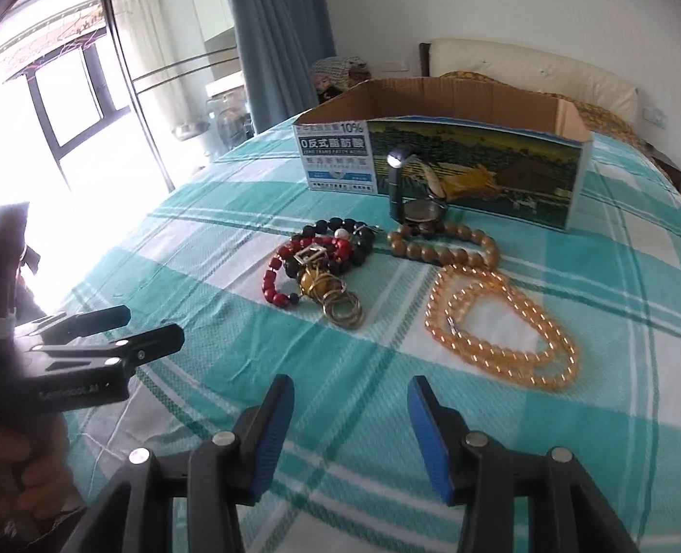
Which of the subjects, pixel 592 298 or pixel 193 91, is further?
pixel 193 91

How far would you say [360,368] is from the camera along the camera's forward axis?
0.158m

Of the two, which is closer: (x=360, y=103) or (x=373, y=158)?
(x=373, y=158)

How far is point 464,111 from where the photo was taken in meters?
0.349

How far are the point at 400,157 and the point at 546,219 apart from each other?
141 mm

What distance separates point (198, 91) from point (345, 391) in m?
3.319

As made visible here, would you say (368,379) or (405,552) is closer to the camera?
(405,552)

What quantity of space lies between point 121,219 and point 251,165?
289.0 cm

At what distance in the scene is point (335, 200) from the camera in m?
0.304

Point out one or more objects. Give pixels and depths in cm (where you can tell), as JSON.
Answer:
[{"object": "amber bead necklace", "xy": [505, 326]}, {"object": "blue curtain", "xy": [277, 40]}, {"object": "red bead bracelet", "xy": [277, 277]}, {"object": "open cardboard box", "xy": [451, 161], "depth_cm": 22.8}, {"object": "black stand", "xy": [414, 200], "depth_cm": 26.2}]

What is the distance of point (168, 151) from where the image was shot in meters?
2.529

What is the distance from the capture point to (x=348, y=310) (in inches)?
7.40

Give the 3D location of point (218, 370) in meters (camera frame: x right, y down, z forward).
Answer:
(-0.079, 0.059, 0.173)

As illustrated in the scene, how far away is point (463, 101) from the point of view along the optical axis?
0.340 metres

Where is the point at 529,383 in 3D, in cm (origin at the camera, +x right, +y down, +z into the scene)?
(10.1, 5.5, 12.8)

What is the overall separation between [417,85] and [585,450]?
44.9 centimetres

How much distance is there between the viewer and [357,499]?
4.16 inches

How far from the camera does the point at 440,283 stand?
7.40 inches
